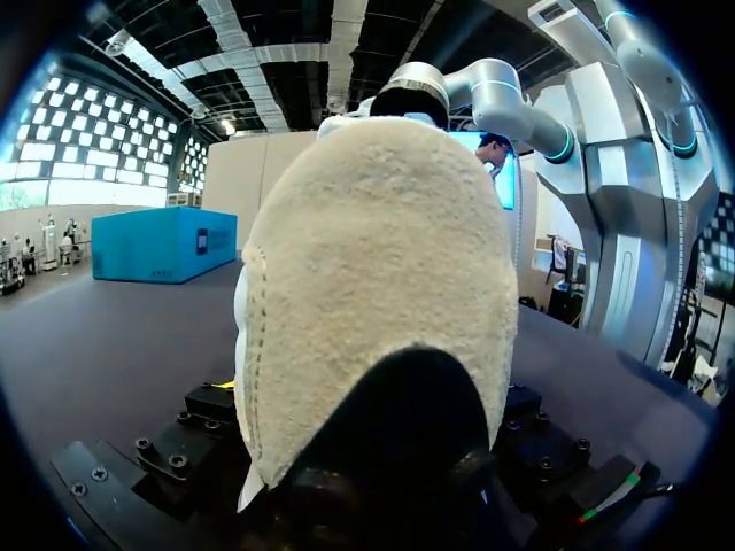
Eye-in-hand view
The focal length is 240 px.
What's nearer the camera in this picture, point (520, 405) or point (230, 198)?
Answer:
Point (520, 405) sits closer.
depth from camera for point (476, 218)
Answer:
Roughly 6.1 cm from the viewpoint.
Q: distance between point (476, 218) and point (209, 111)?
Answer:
Estimated: 660.3 cm.
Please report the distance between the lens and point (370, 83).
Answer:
397.2 cm.
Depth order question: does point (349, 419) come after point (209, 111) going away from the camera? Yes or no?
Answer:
No
